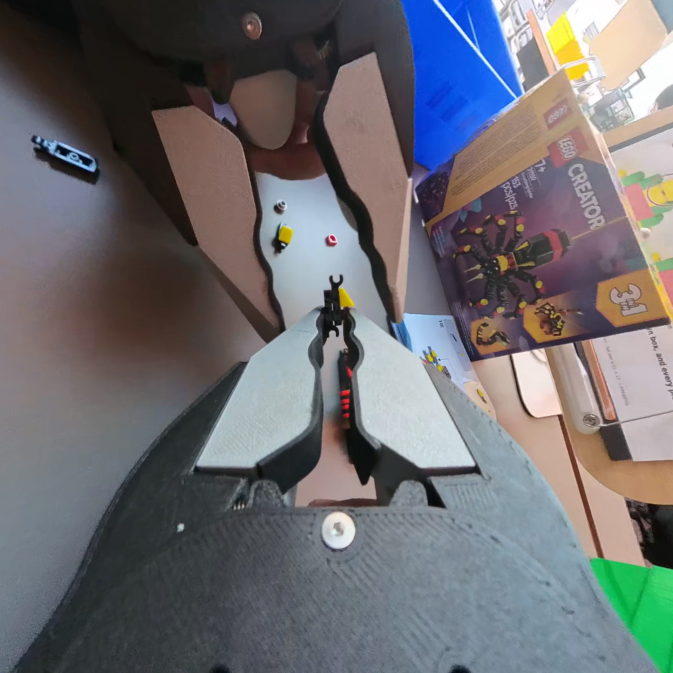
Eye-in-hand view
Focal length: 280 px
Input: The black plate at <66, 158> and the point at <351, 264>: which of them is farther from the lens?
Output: The point at <351, 264>.
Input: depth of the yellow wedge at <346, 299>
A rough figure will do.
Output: 5 in.
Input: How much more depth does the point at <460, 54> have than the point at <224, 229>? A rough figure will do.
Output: 5 in.
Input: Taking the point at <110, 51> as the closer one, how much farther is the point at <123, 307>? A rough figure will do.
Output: 2 in.
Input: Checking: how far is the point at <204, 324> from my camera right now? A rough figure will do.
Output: 6 in.
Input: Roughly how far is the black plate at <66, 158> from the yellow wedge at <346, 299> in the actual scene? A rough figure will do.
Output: 6 in.
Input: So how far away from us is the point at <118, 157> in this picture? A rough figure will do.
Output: 6 in.
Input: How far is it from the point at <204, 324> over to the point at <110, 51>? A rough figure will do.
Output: 4 in.
